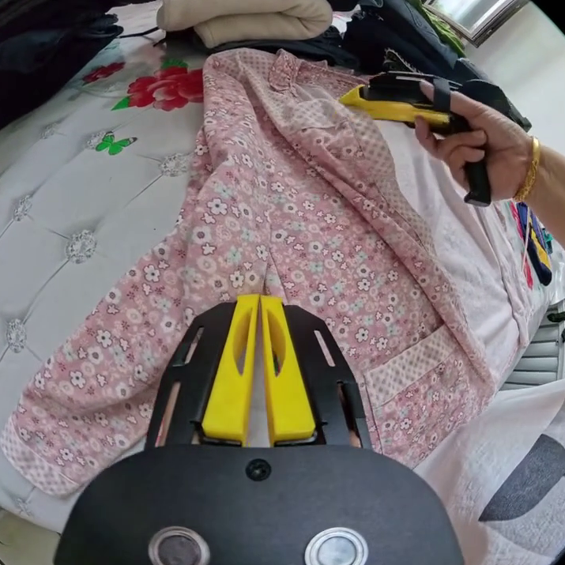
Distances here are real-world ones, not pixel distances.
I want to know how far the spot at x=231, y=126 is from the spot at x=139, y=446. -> 10.9 in
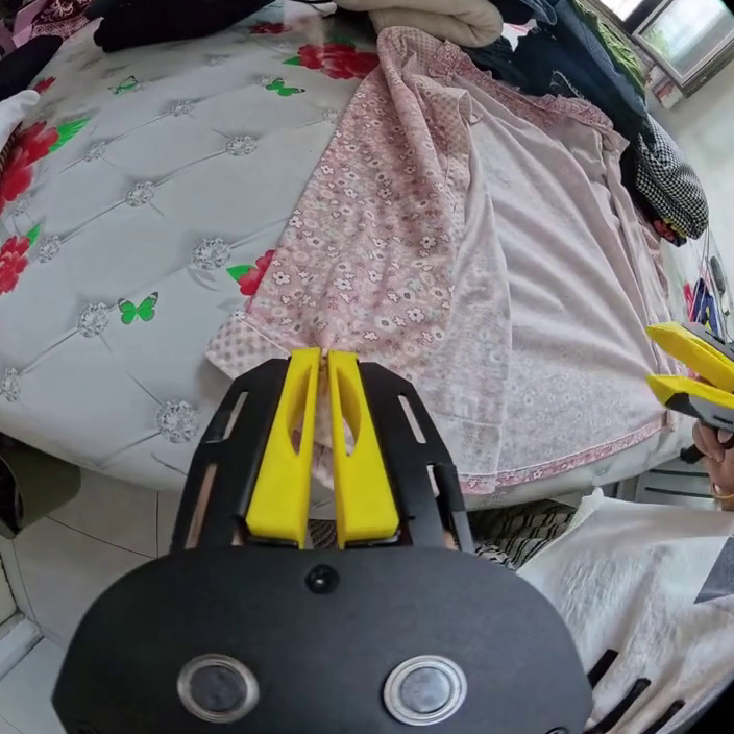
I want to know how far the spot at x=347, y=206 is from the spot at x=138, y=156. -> 8.8 in
